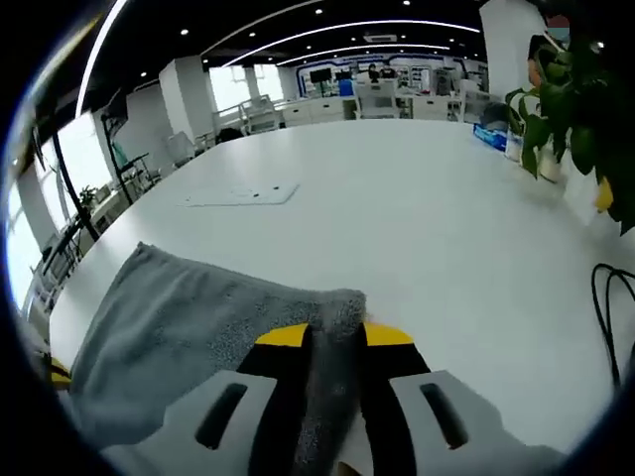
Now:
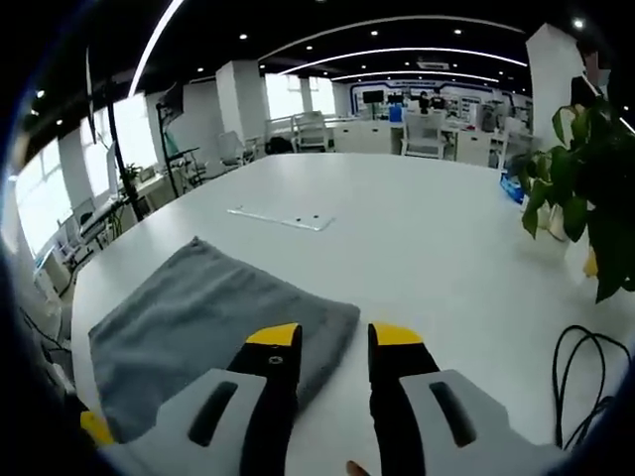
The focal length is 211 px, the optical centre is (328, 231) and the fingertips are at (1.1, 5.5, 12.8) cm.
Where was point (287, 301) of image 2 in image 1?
[253, 305]
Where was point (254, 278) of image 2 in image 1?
[207, 279]
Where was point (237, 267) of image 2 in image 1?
[187, 269]
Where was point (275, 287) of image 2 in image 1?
[235, 286]
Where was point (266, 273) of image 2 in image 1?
[222, 269]
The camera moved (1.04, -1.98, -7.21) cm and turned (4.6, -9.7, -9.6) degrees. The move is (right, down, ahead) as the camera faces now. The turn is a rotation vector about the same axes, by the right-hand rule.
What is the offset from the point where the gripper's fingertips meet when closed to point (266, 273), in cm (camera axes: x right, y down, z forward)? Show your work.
Match in image 1: (222, 269)
Lens distortion: small
Corrected for the turn = (222, 269) rotated by (-4.6, 9.7, 9.6) degrees = (257, 269)
Shift in x = 257 - 266 = -9 px, too small to triangulate
Depth: about 28.3 cm
Right of the camera: about -8.7 cm
Down from the camera: about 5.9 cm
From the fingertips = (right, down, depth) - fingertips = (-8.7, 5.9, 28.3) - (1.1, 5.5, 12.8) = (-9.8, 0.4, 15.5) cm
Between the fingers? no
